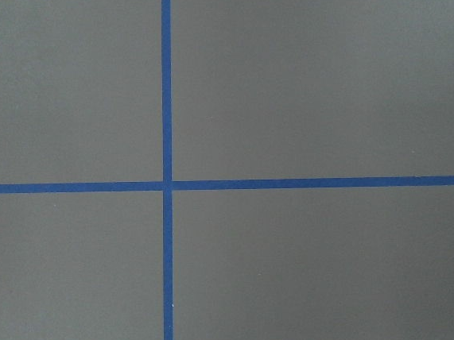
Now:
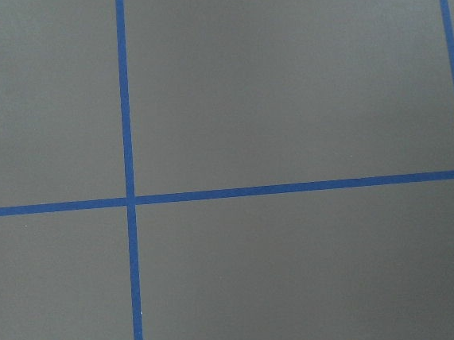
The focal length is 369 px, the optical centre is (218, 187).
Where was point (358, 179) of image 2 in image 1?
[419, 177]
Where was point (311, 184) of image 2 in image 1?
[365, 180]
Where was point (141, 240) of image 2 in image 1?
[177, 228]
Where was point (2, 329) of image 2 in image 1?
[26, 311]
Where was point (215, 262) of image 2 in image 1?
[255, 257]
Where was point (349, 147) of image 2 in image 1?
[411, 141]
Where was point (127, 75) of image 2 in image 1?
[170, 46]
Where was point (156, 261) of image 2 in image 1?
[191, 252]
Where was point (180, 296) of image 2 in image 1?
[215, 291]
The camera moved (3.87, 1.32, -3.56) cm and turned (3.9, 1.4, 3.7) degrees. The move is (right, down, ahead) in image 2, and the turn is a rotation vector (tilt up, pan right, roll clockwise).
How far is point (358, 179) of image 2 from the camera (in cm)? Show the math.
In image 1: (419, 177)
Lens distortion: small
Without the rotation = (419, 177) rotated by (-3.9, -1.4, -3.7) degrees = (407, 190)
Shift in x = 407 - 358 = 49 px
Pixels from centre = 407 - 218 = 189 px
Depth = (focal length * move right - pixels from centre * move ahead) / shift = (369 * 3.87 - 189 * (-3.56)) / 49 = (1428.03 - (-672.84)) / 49 = 2100.87 / 49 = 42.9 cm
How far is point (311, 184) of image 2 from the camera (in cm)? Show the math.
In image 1: (365, 180)
Lens distortion: small
Without the rotation = (365, 180) rotated by (-3.9, -1.4, -3.7) degrees = (355, 196)
Shift in x = 355 - 311 = 44 px
Pixels from centre = 355 - 218 = 137 px
Depth = (focal length * move right - pixels from centre * move ahead) / shift = (369 * 3.87 - 137 * (-3.56)) / 44 = (1428.03 - (-487.72)) / 44 = 1915.75 / 44 = 43.5 cm
